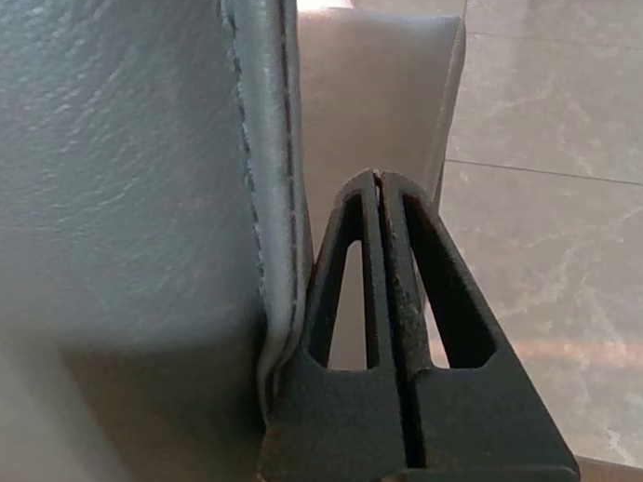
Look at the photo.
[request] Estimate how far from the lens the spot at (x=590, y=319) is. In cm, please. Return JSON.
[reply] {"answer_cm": 96.8}
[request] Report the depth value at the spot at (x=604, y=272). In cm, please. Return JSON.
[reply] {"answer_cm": 103.9}
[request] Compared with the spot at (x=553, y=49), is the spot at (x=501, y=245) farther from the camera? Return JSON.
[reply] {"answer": false}
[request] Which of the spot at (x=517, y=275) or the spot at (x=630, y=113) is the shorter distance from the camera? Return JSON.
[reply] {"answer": "spot at (x=517, y=275)"}
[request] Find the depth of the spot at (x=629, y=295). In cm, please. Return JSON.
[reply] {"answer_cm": 100.0}
